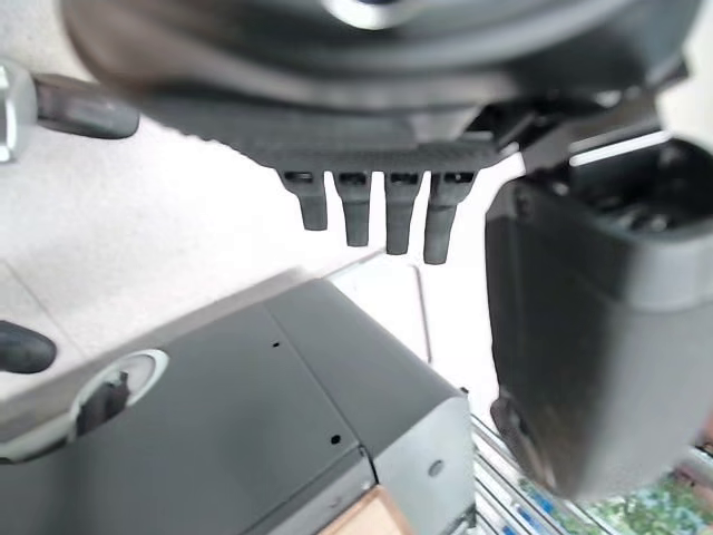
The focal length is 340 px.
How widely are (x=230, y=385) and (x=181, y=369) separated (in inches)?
4.02

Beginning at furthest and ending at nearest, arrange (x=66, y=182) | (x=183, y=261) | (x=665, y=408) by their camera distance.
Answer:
(x=183, y=261) → (x=66, y=182) → (x=665, y=408)

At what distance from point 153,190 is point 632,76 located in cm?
57.9

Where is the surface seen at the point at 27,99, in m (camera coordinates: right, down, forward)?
(-0.355, -0.184, 0.342)

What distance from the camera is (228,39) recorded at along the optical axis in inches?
1.73

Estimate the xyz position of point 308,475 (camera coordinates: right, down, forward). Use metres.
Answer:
(-0.064, 0.190, 0.331)

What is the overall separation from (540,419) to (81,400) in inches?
24.10

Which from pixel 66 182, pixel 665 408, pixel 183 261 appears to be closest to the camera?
pixel 665 408

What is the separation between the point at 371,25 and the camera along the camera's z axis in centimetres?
4.2

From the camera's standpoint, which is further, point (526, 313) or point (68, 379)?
point (68, 379)

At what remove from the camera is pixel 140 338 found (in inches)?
21.63

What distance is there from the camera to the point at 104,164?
0.456 metres

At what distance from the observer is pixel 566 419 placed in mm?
65

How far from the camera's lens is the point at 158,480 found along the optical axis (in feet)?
1.154

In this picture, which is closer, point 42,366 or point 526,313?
point 526,313

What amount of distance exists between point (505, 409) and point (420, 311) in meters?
0.796

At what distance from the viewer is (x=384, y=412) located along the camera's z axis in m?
0.381

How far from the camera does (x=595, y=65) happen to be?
1.84 inches

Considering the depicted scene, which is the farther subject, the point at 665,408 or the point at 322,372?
the point at 322,372

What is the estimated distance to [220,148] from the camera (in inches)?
20.46

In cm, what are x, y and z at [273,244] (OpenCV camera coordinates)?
(-18.1, -6.3, 61.2)

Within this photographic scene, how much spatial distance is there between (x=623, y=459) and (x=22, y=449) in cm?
62.2

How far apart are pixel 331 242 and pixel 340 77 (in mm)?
631
